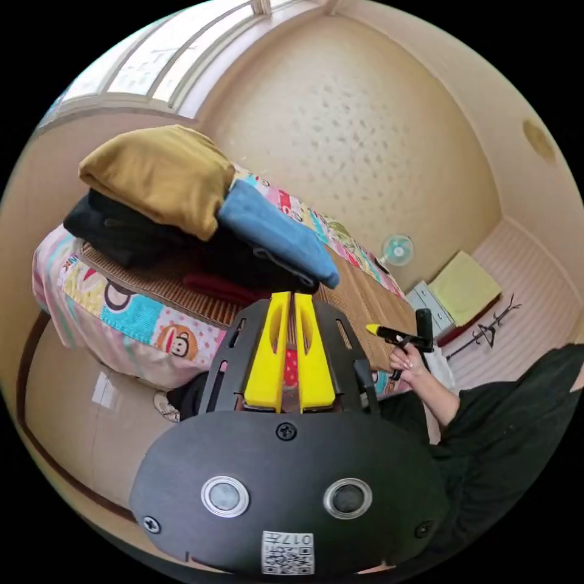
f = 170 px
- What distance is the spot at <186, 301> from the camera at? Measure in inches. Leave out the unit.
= 14.2
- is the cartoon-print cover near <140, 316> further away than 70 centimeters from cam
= no
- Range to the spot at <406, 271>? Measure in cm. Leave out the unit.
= 266.6
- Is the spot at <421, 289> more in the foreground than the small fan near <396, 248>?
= no
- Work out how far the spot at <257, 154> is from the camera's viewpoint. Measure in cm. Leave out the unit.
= 149.2
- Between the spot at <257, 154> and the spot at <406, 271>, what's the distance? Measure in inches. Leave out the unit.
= 114.3
